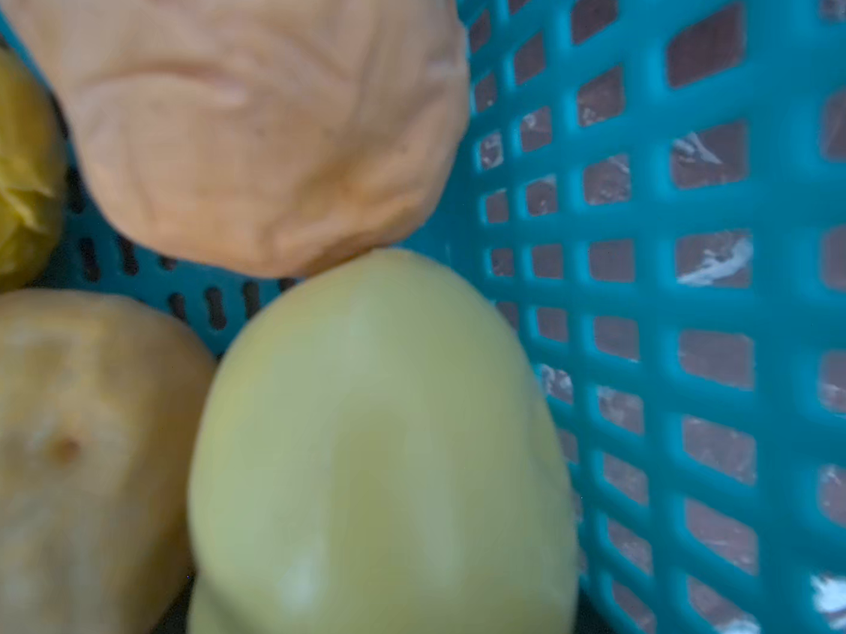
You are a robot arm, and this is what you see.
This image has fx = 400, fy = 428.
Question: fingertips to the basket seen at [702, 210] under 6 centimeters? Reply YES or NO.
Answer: NO

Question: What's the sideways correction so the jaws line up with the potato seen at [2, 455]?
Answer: left: 6.0 centimeters

